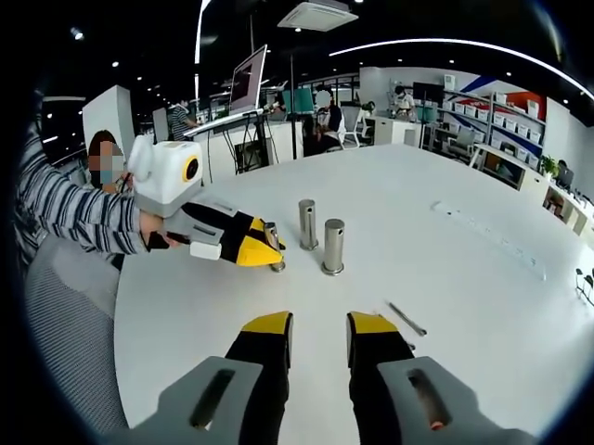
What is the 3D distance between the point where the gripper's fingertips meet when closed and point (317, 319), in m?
0.056

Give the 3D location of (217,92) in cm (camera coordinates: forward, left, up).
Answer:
(355.2, 219.8, 327.6)

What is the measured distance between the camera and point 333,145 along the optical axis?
7.372ft

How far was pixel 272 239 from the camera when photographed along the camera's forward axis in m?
0.201

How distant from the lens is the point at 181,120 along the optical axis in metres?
2.102

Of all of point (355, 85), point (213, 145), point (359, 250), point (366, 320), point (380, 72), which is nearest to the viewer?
point (366, 320)

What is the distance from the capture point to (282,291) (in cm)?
20.5

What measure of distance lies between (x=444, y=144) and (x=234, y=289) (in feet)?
17.004

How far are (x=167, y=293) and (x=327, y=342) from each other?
202 millimetres

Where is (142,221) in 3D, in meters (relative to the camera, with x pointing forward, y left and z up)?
(0.155, 0.177, 0.007)

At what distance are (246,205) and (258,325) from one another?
1.031ft

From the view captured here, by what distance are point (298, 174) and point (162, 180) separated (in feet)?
1.277

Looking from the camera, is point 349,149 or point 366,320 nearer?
point 366,320

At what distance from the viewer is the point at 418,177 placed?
1.573 ft

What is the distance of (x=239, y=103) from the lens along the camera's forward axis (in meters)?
0.615

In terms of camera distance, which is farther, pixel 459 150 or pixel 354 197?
pixel 459 150

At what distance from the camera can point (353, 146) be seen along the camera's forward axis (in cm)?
234.3

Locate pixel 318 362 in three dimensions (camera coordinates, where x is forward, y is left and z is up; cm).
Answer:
(13.9, -0.9, -11.4)

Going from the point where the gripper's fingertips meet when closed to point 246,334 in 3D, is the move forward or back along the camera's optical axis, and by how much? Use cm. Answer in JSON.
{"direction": "back", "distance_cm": 4.4}

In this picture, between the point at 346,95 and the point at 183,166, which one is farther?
the point at 346,95

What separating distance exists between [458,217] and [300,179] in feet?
1.216

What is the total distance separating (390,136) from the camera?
9.200 feet

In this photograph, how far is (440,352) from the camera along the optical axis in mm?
125

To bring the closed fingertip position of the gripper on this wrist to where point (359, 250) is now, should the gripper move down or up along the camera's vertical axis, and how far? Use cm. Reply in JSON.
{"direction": "up", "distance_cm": 3.1}

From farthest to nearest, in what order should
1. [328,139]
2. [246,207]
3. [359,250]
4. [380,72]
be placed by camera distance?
[380,72] → [328,139] → [246,207] → [359,250]

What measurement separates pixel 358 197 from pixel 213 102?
476.7cm

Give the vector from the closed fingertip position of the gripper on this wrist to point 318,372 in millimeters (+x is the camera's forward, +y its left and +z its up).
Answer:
(5, -4, -57)
